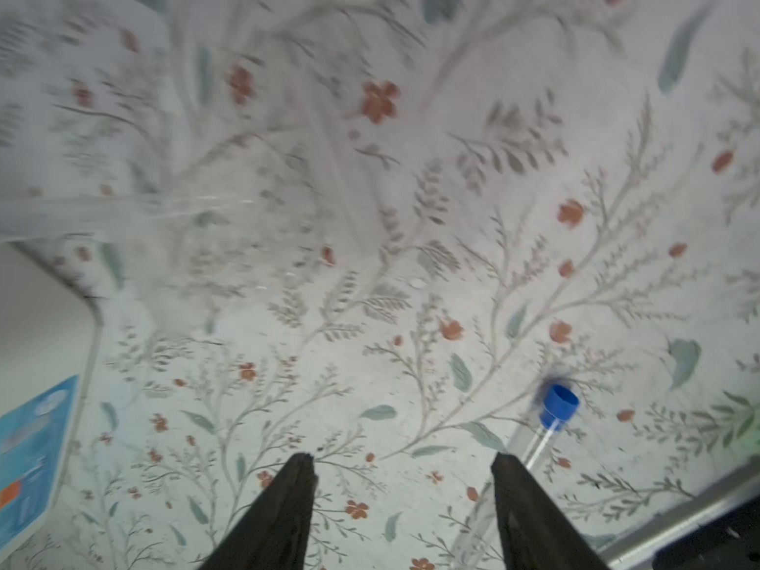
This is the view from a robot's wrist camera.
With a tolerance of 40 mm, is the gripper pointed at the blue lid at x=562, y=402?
No.
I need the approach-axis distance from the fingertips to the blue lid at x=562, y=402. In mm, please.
The fingertips would come level with the blue lid at x=562, y=402 after a forward move of 62 mm.
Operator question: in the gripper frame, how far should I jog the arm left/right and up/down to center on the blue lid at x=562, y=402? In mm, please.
The sideways and vertical offset from the gripper's axis to the blue lid at x=562, y=402 is 82 mm to the right and 38 mm down.
